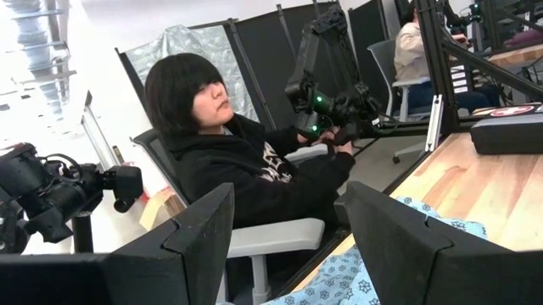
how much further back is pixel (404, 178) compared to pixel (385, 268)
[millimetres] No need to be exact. about 522mm
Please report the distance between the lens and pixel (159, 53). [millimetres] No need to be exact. about 2281mm
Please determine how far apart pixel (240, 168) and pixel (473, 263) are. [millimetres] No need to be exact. about 567mm
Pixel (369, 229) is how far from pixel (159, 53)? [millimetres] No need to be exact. about 2538mm
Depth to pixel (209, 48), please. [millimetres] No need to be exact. about 2453mm
